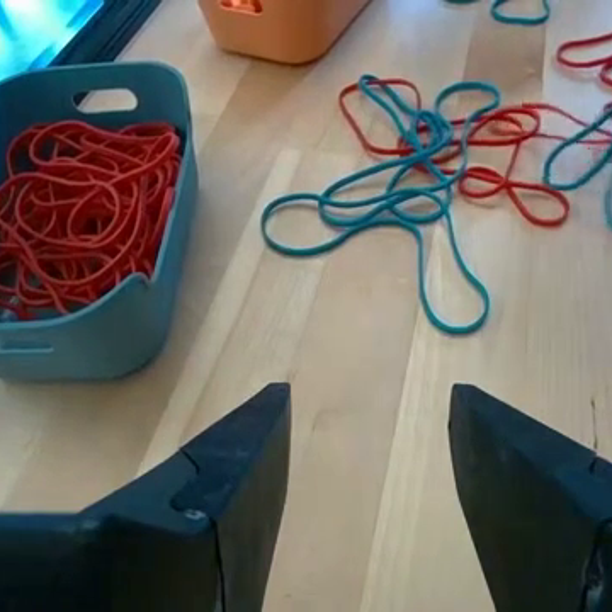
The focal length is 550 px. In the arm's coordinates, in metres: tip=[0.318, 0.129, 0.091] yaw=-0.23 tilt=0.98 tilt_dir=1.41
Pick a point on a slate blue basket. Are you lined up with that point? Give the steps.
Slate blue basket: at (31, 221)
Where the gripper would land, going straight down: (383, 538)
Error right in the image ≈ -0.155 m
Error up in the image ≈ 0.136 m
Image right, in the arm's axes = (cos(yaw), sin(yaw)) = (cos(-0.23), sin(-0.23)) = (0.974, -0.228)
Image up, in the arm's axes = (-sin(yaw), cos(yaw)) = (0.228, 0.974)
Move = error right × image right + error up × image up = -0.155 × (0.974, -0.228) + 0.136 × (0.228, 0.974) = (-0.120, 0.168) m
Target = tip + move = (0.318, 0.129) + (-0.120, 0.168) = (0.198, 0.297) m
Distance to move = √((-0.120)² + 0.168²) = 0.206 m
Lined up (within 0.02 m)? 0.206 ≥ 0.02, so no
